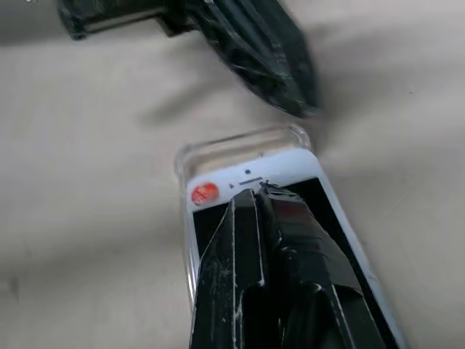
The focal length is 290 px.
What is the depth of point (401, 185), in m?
0.110
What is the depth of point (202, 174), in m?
0.117
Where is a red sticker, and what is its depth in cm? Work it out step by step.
Pixel: (205, 193)
Edges: (191, 198), (217, 188)
Apparent size = sqrt((217 - 191)^2 + (198 - 188)^2) = 28 px
Actual size ≈ 1.1 cm
Depth = focal length * actual size / apparent size = 290 * 1.1 / 28 = 11.4 cm
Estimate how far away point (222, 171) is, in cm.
11.4
